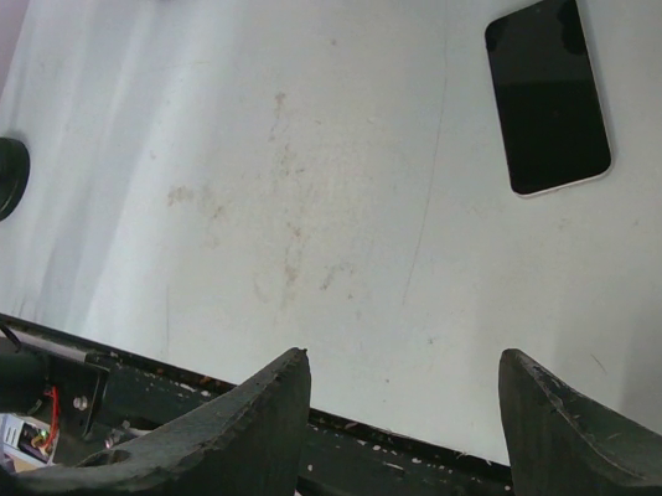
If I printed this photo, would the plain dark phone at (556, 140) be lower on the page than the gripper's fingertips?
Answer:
No.
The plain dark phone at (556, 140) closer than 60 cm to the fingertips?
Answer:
Yes.
